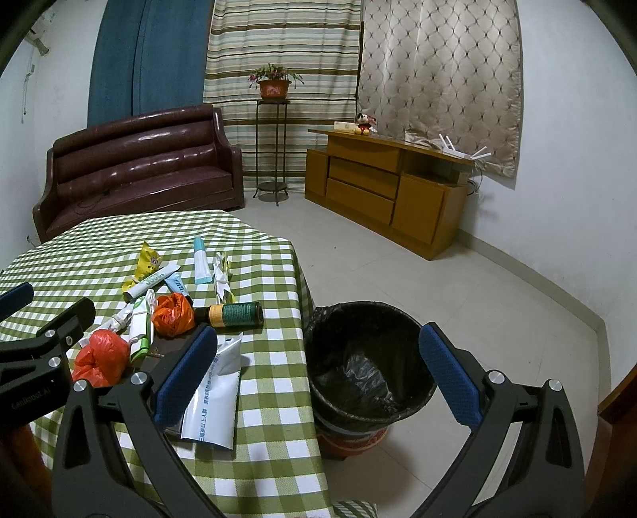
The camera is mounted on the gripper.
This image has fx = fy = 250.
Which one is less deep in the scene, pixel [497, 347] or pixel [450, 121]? Pixel [497, 347]
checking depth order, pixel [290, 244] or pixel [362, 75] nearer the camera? Pixel [290, 244]
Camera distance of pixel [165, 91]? 1.62 meters
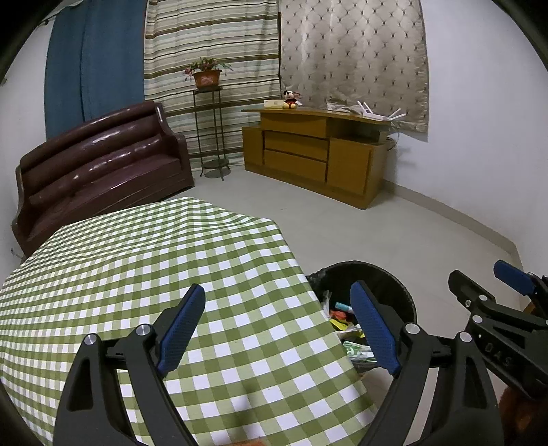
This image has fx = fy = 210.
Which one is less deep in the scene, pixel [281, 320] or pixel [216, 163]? Pixel [281, 320]
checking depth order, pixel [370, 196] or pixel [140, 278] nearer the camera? Pixel [140, 278]
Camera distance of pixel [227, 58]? 1.65 meters
